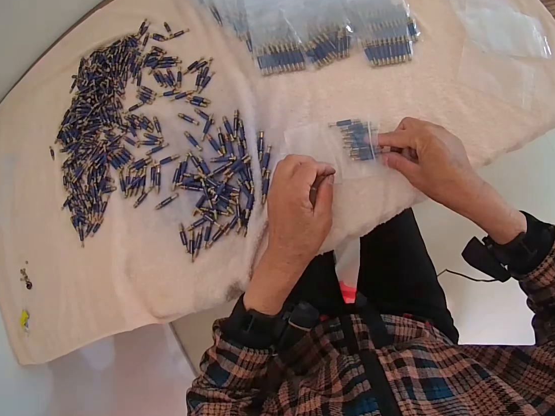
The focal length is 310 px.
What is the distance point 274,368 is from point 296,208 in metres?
0.294

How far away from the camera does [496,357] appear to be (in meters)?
0.252

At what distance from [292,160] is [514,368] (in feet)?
1.116

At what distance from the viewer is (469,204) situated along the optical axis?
26.4cm

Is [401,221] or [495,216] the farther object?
[401,221]

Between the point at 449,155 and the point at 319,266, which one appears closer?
the point at 449,155

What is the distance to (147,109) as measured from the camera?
0.434m

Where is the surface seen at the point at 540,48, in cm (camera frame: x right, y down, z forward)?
(41.1, -25.2, 30.5)

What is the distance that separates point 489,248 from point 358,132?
211 mm

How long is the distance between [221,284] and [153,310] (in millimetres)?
118

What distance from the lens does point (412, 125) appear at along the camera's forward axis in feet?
1.036

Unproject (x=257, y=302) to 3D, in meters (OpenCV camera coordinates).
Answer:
(-0.024, 0.103, 0.327)

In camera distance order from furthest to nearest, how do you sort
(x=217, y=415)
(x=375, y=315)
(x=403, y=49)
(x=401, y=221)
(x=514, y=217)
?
(x=401, y=221), (x=375, y=315), (x=403, y=49), (x=217, y=415), (x=514, y=217)

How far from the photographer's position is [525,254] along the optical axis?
0.246 metres

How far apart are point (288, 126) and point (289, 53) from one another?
105mm

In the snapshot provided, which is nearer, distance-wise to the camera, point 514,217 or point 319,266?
point 514,217

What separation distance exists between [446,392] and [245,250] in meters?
0.267

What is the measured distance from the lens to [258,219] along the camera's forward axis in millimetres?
366

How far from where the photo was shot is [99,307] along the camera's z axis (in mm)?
409

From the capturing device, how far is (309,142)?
1.211 ft

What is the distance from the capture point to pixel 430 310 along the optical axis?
1.816 feet

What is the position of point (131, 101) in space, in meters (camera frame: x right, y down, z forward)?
(-0.244, -0.167, 0.442)

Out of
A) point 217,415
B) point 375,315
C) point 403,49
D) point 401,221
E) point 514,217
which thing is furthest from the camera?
point 401,221
